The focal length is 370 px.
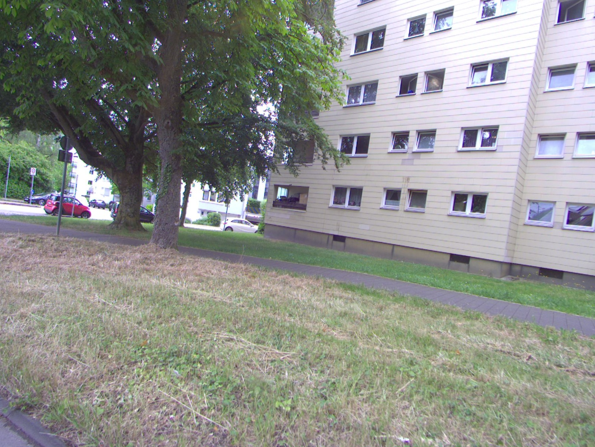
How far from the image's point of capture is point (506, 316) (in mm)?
7041

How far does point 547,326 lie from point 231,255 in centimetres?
857

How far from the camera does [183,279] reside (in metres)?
5.95

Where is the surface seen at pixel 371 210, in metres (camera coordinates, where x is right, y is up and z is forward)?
(3.68, 0.61, 18.39)

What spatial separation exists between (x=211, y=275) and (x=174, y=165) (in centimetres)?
319

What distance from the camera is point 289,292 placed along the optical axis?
6017mm

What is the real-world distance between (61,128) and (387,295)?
1455 centimetres

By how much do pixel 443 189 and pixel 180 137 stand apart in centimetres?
1192

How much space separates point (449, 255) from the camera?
15863 mm

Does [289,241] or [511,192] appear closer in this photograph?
[511,192]

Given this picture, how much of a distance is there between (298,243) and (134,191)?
367 inches

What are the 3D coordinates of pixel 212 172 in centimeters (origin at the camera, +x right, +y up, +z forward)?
(-434, 251, 1868)

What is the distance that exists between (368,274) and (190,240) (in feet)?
26.3

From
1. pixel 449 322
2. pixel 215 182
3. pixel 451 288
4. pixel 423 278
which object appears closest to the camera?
pixel 449 322

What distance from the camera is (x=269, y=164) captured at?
17790 millimetres

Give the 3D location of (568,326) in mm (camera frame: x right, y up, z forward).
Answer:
(4962, -1821, 6834)

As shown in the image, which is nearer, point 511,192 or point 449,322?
point 449,322

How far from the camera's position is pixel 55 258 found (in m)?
6.80

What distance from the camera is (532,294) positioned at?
11092 millimetres

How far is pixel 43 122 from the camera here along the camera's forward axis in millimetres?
17249

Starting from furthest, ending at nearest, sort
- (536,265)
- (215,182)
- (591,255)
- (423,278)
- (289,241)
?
1. (289,241)
2. (215,182)
3. (536,265)
4. (591,255)
5. (423,278)

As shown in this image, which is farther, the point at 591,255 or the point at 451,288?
the point at 591,255

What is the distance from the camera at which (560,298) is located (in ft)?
36.8
